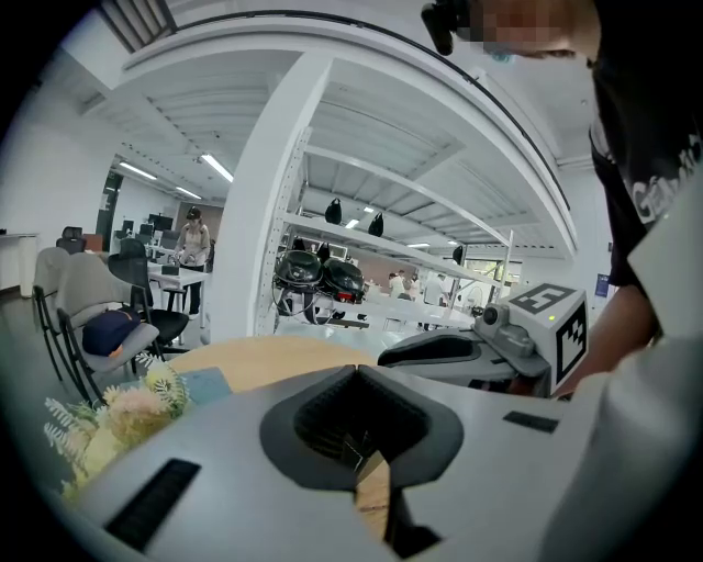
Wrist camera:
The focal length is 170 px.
Is the surface at (x=275, y=164) farther from the camera than the surface at (x=494, y=232), or is it the other way around?
Answer:
surface at (x=494, y=232)
Is the surface at (x=404, y=194) farther from the camera than the surface at (x=199, y=288), or is it the other way around?
Answer:
surface at (x=199, y=288)
Is the surface at (x=267, y=225) farther from the camera than the surface at (x=353, y=267), or is it the other way around?
Answer:
surface at (x=353, y=267)
Tell me the distance from the viewpoint to the surface at (x=258, y=359). Answer in m. No need to be exact. Number only.
Answer:
0.33
